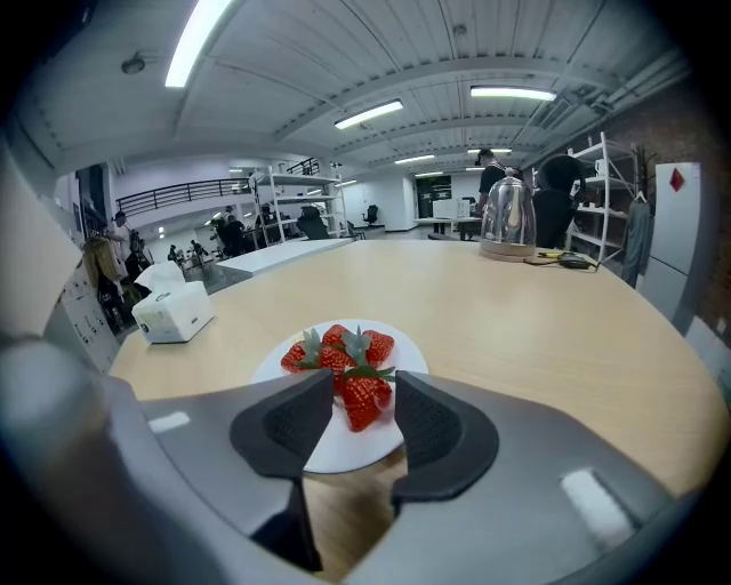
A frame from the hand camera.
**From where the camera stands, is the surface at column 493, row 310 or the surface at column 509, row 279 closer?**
The surface at column 493, row 310.

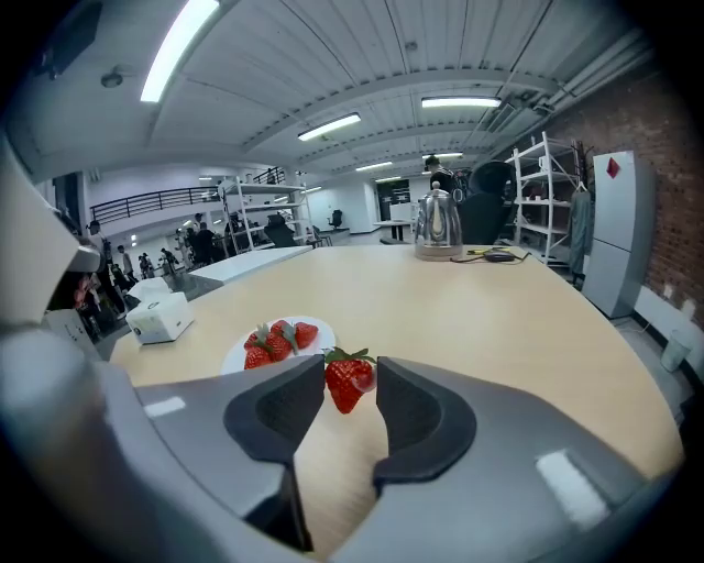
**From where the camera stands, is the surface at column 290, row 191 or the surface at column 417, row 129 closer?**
The surface at column 417, row 129.

